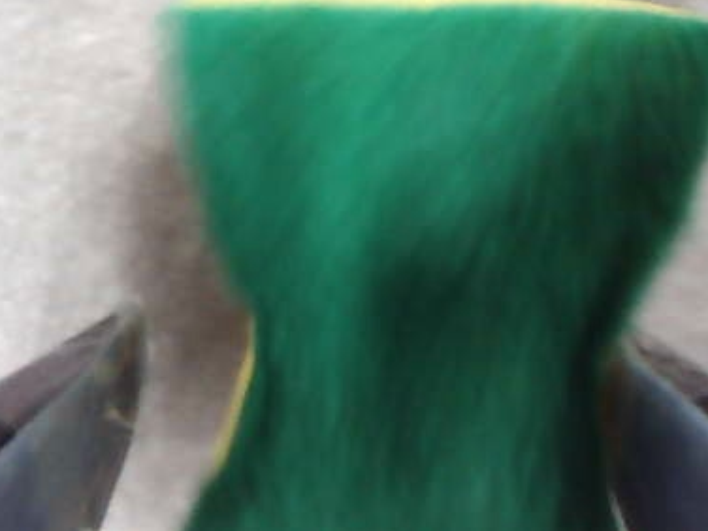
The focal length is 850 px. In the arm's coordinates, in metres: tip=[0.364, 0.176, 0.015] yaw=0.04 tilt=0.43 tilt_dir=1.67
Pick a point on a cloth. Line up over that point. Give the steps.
Cloth: pixel (445, 281)
Going straight down, the gripper lands at: (364, 327)
Offset right in the picture ≈ 0.010 m
Offset up in the picture ≈ 0.011 m
Picture right, in the arm's axes = (cos(yaw), sin(yaw)) = (cos(0.04), sin(0.04)) = (0.999, 0.040)
Picture up, in the arm's axes = (-sin(yaw), cos(yaw)) = (-0.040, 0.999)
Move = offset right · picture right + offset up · picture up = 0.010 · (0.999, 0.040) + 0.011 · (-0.040, 0.999) = (0.010, 0.011) m
Target = tip + move = (0.364, 0.176) + (0.010, 0.011) = (0.374, 0.187) m
Length of the move = √(0.010² + 0.011²) = 0.015 m
Already lined up (within 0.02 m)? 0.015 < 0.02, so yes
